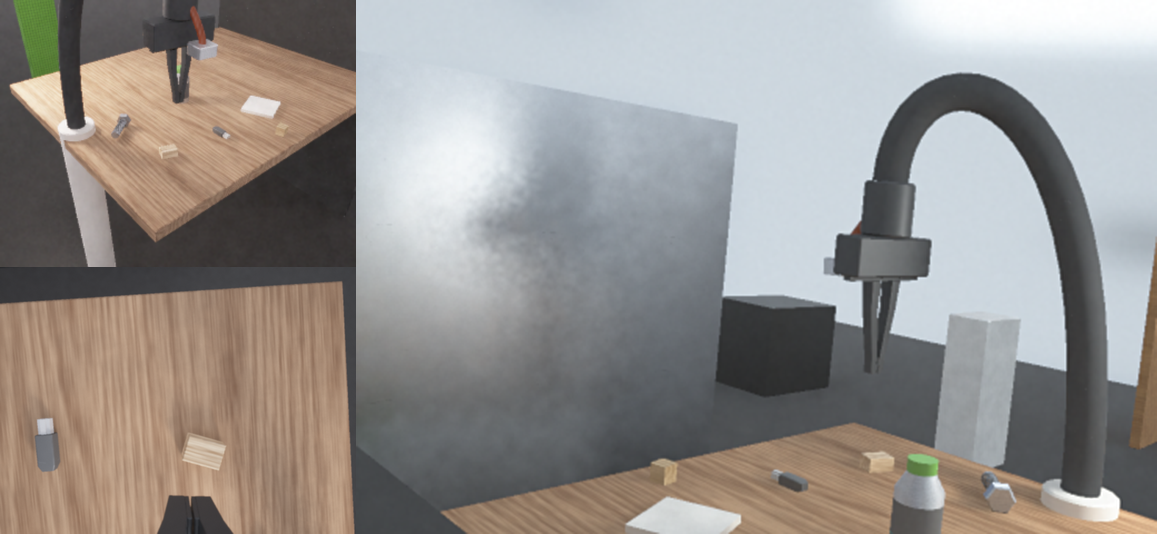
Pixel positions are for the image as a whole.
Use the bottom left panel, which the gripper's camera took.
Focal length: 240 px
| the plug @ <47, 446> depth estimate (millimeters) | 235 |
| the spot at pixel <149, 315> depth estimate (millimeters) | 247 |
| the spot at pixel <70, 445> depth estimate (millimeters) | 249 |
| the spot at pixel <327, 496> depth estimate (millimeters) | 263 |
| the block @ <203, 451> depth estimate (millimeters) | 236 |
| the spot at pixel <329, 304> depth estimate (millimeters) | 254 |
